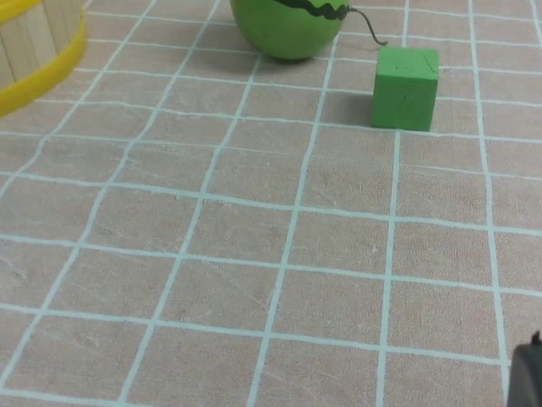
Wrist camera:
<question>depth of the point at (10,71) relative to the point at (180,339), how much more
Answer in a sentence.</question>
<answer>How much farther the point at (10,71) is than the point at (180,339) from the camera: 4.5 inches.</answer>
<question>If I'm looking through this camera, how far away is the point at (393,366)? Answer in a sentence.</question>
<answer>The estimated depth of the point at (393,366) from the camera is 10.2 inches.</answer>
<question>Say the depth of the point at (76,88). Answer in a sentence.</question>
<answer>From the viewpoint of this photo, the point at (76,88) is 16.6 inches away.</answer>
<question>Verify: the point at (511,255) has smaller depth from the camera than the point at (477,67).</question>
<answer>yes</answer>
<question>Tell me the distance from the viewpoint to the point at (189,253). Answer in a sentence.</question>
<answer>The range from the camera to the point at (189,253) is 12.2 inches.</answer>
